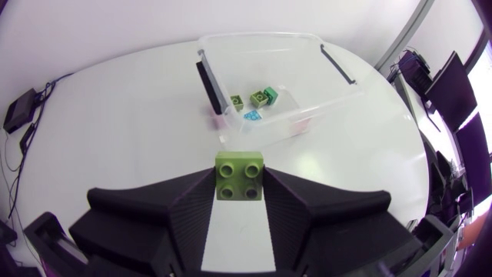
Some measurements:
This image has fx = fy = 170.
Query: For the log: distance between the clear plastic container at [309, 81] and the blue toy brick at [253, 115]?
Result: Somewhere around 17.7 cm.
